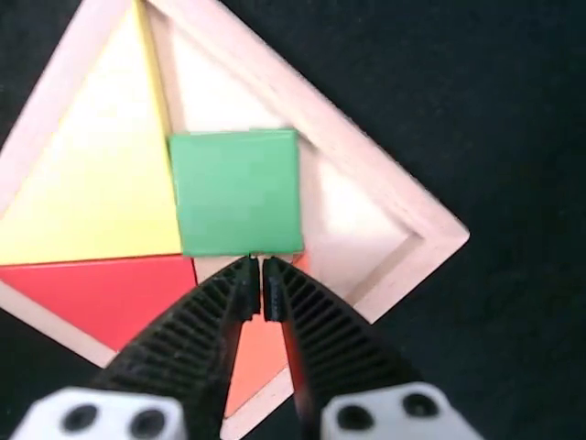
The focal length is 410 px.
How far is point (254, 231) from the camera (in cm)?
13.0
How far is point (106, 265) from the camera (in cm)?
13.8
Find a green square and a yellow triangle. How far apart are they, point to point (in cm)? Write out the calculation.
Green square: at (236, 192), depth ~ 12.5 cm
Yellow triangle: at (102, 192), depth ~ 12.8 cm
Offset across the image ~ 4.2 cm
Depth offset = 12.8 - 12.5 = 0.3 cm
Straight-line distance = sqrt(offset across the image**2 + depth offset**2) = sqrt(4.2**2 + 0.3**2) = 4.2 cm
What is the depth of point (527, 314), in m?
0.15
